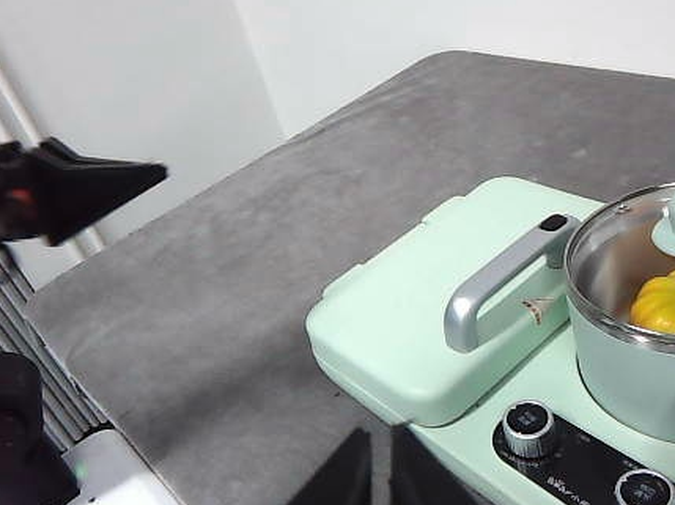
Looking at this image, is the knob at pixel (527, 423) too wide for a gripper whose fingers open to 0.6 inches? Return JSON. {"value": true}
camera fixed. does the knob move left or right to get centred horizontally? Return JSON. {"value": "left"}
